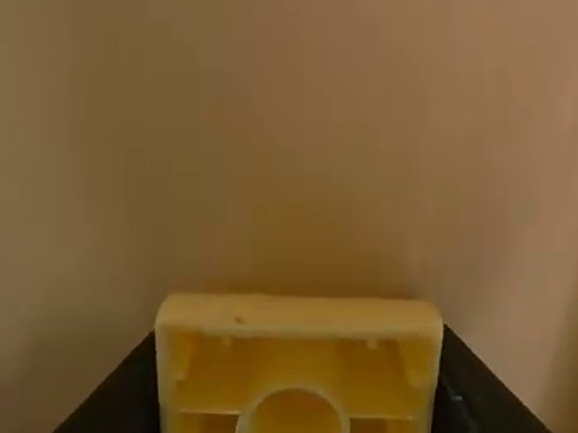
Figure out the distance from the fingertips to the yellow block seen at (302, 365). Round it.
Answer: 2 cm
